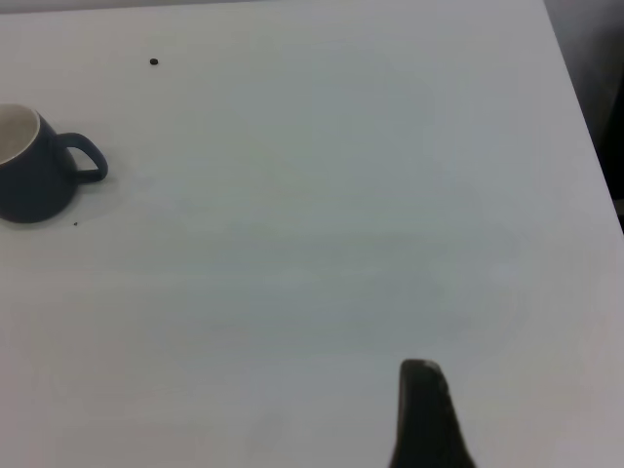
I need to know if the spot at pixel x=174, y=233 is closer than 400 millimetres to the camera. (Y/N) N
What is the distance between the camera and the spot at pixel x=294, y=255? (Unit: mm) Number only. 543
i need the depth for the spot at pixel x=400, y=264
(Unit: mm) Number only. 532
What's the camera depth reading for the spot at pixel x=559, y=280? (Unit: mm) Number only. 514
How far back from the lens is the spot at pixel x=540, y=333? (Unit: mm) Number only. 489
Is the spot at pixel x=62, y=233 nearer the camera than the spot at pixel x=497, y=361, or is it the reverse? spot at pixel x=497, y=361
